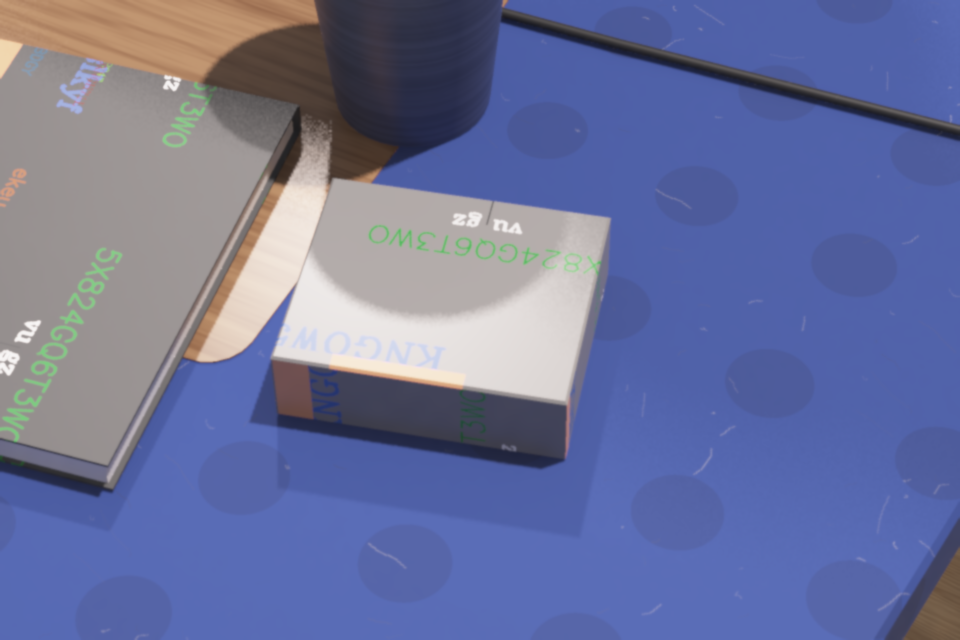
**Question:** What depth would a depth sensor at the camera report for the box near <443, 317> (centimetres)? Leave out the unit.
**Answer:** 65.5

**Question:** how far is it the box near <443, 317> to the surface at <456, 155>
In centimetres, please. Leave out the unit.
**Answer:** 9.4

**Question:** how far away is the surface at <3, 118> from the camera in this shot
In centimetres, please. Leave out the unit.
**Answer:** 72.8

**Question:** What depth would a depth sensor at the camera report for the surface at <898, 386> (centimetres)? Leave out the unit.
**Answer:** 67.0

**Question:** Which is at a greater distance from the camera, the surface at <517, 580> or the surface at <456, 155>?
**Answer:** surface at <456, 155>

**Question:** I'd like the distance from the camera to the surface at <377, 281>. In centimetres, please. Leave out the unit.
**Answer:** 66.4

